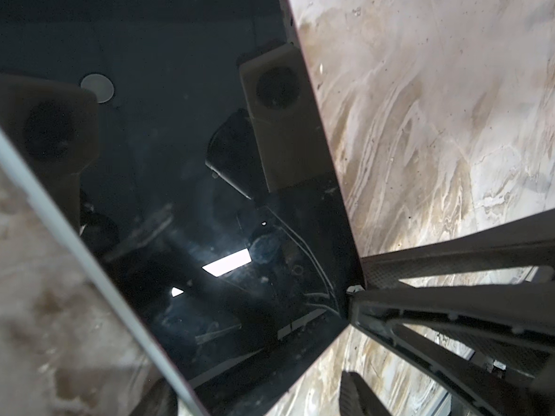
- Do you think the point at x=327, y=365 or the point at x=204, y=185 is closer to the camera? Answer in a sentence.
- The closer one is the point at x=204, y=185.
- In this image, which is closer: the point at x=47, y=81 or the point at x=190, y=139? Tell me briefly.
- The point at x=47, y=81, by the look of it.
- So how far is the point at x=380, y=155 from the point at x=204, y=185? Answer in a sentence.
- It's about 9 centimeters.
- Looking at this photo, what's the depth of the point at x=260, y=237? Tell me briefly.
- About 10 centimeters from the camera.
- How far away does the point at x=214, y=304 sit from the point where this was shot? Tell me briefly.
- Maybe 9 centimeters.
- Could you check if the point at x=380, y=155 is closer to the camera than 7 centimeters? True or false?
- false
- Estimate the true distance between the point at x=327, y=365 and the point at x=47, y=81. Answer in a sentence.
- It comes to 15 centimeters.
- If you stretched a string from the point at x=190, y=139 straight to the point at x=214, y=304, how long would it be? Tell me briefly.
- Around 4 centimeters.
